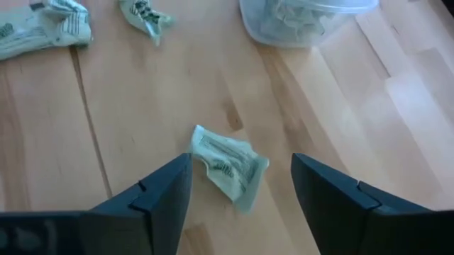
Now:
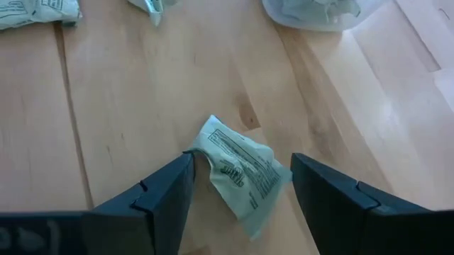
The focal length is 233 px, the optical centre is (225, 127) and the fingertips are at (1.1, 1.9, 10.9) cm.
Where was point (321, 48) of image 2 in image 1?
[293, 62]
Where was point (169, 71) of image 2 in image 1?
[168, 84]
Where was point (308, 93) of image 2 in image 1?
[282, 99]
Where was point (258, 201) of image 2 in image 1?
[246, 186]
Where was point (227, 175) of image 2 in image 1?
[220, 170]
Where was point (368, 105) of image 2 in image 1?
[332, 108]
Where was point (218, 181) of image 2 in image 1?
[213, 176]
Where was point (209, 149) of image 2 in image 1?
[202, 152]
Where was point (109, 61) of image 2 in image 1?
[117, 76]
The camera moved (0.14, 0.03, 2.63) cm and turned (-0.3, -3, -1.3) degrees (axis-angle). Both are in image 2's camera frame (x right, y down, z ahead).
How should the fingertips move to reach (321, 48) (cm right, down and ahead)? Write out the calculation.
In image 1: (293, 62)
Lens distortion: small
Without the rotation = (293, 62) rotated by (0.3, 3, 1.3) degrees = (308, 61)
Disparity in x = 308 − 321 = -13 px
Pixels from centre = 308 − 225 = 83 px
Depth = (focal length × move right − pixels from centre × move ahead) ÷ disparity = (233 × 0.14 − 83 × 2.63) ÷ (-13) = (32.62 − 218.29) ÷ (-13) = -185.67 ÷ (-13) = 14.3 cm
Right of the camera = (x − centre x) × depth ÷ focal length = (321 − 225) × 14.3 ÷ 233 = 5.9 cm
Down from the camera = (y − centre y) × depth ÷ focal length = (48 − 127) × 14.3 ÷ 233 = -4.8 cm
Offset = (right, down, depth) − fingertips = (5.9, -4.8, 14.3) − (1.1, 1.9, 10.9) = (4.8, -6.7, 3.4) cm
Between the fingers? no
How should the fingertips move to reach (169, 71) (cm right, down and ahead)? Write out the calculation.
In image 1: (168, 84)
Lens distortion: small
Without the rotation = (168, 84) rotated by (0.3, 3, 1.3) degrees = (182, 82)
Disparity in x = 182 − 169 = 13 px
Pixels from centre = 182 − 225 = -43 px
Depth = (focal length × move right − pixels from centre × move ahead) ÷ disparity = (233 × 0.14 − (-43) × 2.63) ÷ 13 = (32.62 − (-113.09)) ÷ 13 = 145.71 ÷ 13 = 11.2 cm
Right of the camera = (x − centre x) × depth ÷ focal length = (169 − 225) × 11.2 ÷ 233 = -2.7 cm
Down from the camera = (y − centre y) × depth ÷ focal length = (71 − 127) × 11.2 ÷ 233 = -2.7 cm
Offset = (right, down, depth) − fingertips = (-2.7, -2.7, 11.2) − (1.1, 1.9, 10.9) = (-3.8, -4.6, 0.3) cm
Between the fingers? no
